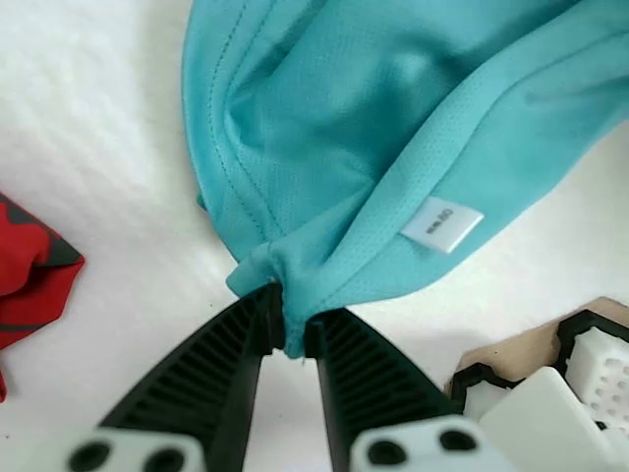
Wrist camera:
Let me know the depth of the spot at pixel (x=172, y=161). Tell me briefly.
The spot at pixel (x=172, y=161) sits about 15.4 cm away.

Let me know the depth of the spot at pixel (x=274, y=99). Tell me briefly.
The spot at pixel (x=274, y=99) sits about 13.7 cm away.

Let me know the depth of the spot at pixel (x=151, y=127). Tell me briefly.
The spot at pixel (x=151, y=127) sits about 14.8 cm away.

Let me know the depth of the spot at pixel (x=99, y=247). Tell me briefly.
The spot at pixel (x=99, y=247) sits about 16.8 cm away.

